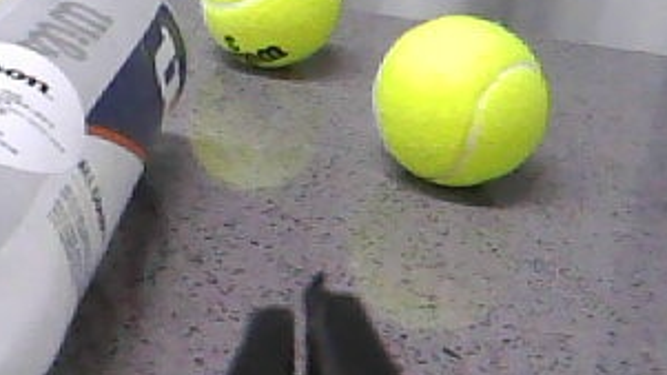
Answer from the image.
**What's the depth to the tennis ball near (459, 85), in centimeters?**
40.1cm

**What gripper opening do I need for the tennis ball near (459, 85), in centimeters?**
6.4cm

